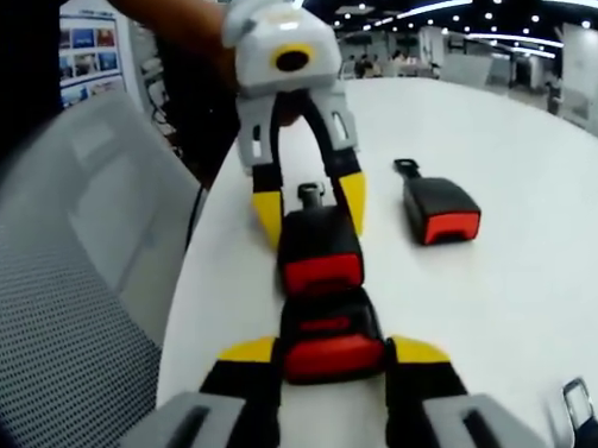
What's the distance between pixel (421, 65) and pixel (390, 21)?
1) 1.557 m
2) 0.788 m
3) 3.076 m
1
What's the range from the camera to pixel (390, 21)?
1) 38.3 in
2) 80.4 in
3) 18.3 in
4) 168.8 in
4
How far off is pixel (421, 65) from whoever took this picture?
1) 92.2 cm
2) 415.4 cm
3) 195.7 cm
2
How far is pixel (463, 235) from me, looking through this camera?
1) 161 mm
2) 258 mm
1
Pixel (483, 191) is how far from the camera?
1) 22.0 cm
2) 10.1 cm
1
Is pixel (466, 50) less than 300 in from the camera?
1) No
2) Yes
2
